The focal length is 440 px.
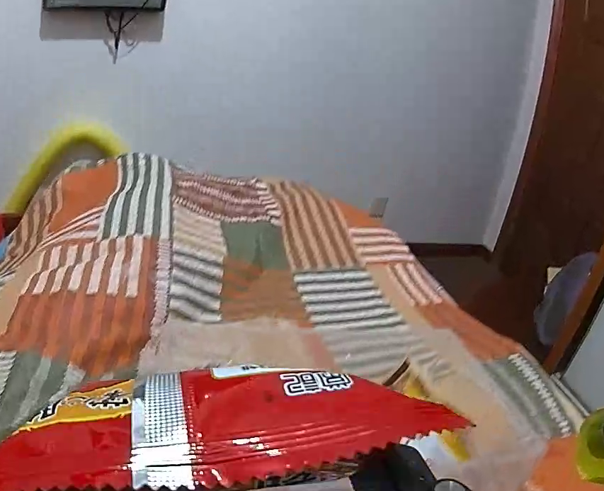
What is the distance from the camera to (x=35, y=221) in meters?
0.661

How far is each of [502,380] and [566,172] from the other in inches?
75.39

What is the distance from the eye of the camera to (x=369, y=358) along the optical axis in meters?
0.481

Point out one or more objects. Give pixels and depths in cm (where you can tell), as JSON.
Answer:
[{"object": "bin", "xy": [490, 437], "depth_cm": 33.6}, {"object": "green cup", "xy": [602, 452]}, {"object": "quilt", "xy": [194, 274], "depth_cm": 55.9}, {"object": "red snack bag", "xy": [215, 437], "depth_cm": 6.7}]

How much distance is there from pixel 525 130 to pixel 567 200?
455 mm

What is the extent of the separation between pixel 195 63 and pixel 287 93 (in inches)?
14.49

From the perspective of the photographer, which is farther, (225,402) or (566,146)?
(566,146)

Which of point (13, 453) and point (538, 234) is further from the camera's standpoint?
point (538, 234)

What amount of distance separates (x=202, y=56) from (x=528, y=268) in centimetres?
186.5

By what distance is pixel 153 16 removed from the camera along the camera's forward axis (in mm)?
1254

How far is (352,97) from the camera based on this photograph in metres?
1.691

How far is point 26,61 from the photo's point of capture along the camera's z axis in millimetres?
1130

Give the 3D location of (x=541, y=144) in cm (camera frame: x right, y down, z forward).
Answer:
(127.7, -55.2, 200.9)

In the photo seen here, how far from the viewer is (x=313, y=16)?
4.844 ft

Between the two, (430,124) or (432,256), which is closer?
(430,124)

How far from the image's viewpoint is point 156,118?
4.662ft

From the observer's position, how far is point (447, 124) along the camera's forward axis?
194.5 centimetres

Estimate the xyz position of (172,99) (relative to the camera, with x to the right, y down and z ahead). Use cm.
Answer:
(-43.2, -51.9, 141.5)
